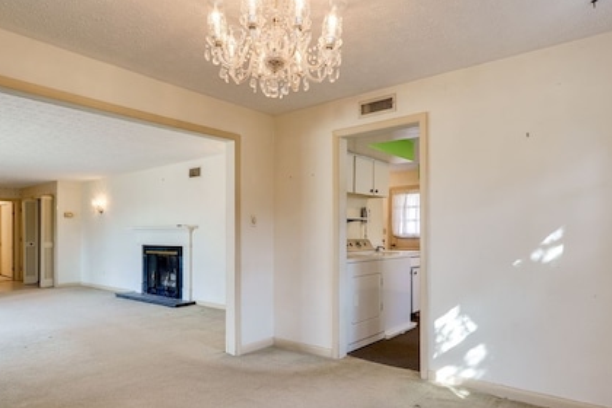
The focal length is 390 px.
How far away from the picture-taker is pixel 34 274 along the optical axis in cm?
958

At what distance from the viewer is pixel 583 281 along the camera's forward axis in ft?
9.01

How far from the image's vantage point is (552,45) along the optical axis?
2.98 metres

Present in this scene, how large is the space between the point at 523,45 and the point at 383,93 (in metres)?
1.17

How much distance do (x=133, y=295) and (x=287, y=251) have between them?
4.73m

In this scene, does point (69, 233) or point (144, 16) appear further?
point (69, 233)

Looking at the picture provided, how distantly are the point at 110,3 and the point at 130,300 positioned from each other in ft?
20.1

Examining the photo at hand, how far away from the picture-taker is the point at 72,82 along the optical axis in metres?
2.92

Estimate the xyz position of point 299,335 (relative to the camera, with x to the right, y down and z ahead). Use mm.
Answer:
(-82, 1453, 4153)

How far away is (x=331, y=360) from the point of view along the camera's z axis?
12.5 ft

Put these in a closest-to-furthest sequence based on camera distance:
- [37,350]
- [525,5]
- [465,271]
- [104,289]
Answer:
[525,5] → [465,271] → [37,350] → [104,289]

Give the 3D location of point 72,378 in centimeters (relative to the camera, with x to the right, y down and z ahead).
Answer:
(-204, 152, 321)

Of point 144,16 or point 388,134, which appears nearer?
point 144,16

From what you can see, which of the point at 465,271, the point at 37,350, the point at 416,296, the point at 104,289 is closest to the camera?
the point at 465,271

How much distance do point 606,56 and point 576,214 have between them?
1.09 metres

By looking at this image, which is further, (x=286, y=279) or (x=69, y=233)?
(x=69, y=233)

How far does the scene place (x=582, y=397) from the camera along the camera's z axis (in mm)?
2685

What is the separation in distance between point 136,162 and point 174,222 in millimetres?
1314

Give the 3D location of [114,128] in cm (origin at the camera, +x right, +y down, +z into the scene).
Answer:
(-247, -95, 499)

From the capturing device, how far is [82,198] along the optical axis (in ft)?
31.6

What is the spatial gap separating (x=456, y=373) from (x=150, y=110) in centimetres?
346

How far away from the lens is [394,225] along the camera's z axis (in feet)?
26.3

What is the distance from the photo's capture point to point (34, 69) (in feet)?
8.96
